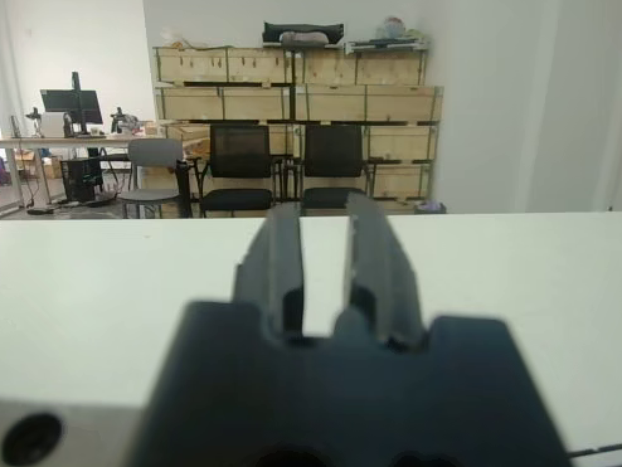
**Question:** How far away from the viewer does point [445, 8] sit?
**Answer:** 2.57 metres

**Question:** How far away from the viewer does point [280, 145] sit?
**Answer:** 3.11 metres

**Question:** How far away from the viewer does point [419, 56] sit?
**Answer:** 2.88 metres

**Question:** How far away from the viewer does point [311, 150] sit?
**Answer:** 2.91 metres

**Question:** How far away from the viewer does point [559, 247] sit?
**Answer:** 0.50 metres

